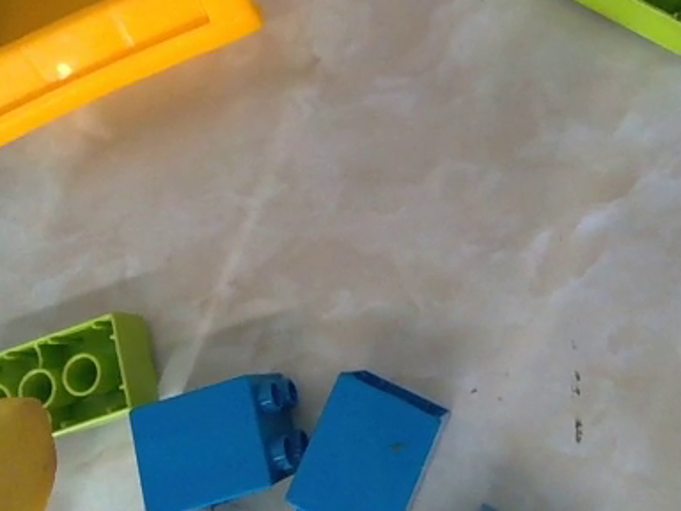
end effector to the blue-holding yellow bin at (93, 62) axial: 16 cm.
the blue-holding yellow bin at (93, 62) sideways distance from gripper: Left by 10 cm.
